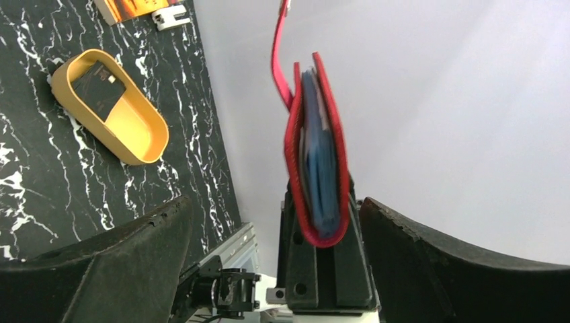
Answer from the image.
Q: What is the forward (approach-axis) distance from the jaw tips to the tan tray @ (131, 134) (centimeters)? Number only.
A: 27.8
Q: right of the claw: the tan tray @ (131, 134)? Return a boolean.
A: False
